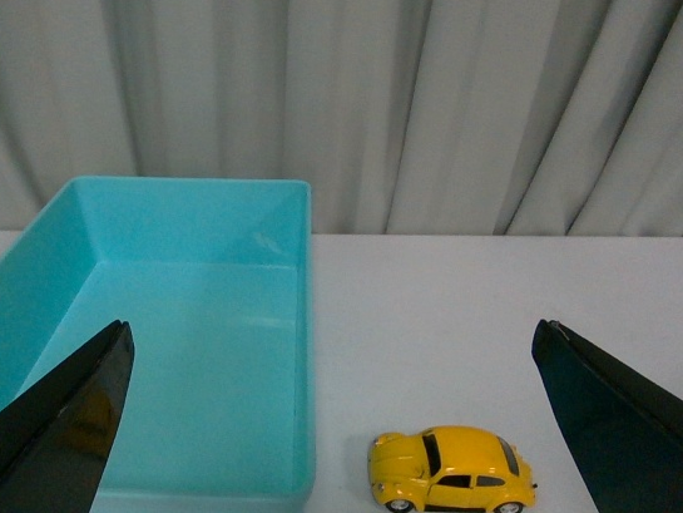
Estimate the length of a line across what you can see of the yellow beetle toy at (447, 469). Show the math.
True size ~ 10.3 cm
Endpoints: (369, 469), (530, 469)
Apparent size = 530 - 369 = 161 px
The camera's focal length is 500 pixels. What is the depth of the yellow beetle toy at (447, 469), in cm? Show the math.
Distance from the camera = focal length * true size / apparent size = 500 * 10.3 / 161 = 32.0 cm
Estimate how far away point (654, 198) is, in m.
0.577
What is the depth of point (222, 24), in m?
0.467
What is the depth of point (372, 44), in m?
0.476
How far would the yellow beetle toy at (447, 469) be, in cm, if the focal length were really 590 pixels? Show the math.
Distance from the camera = focal length * true size / apparent size = 590 * 10.3 / 161 = 37.7 cm
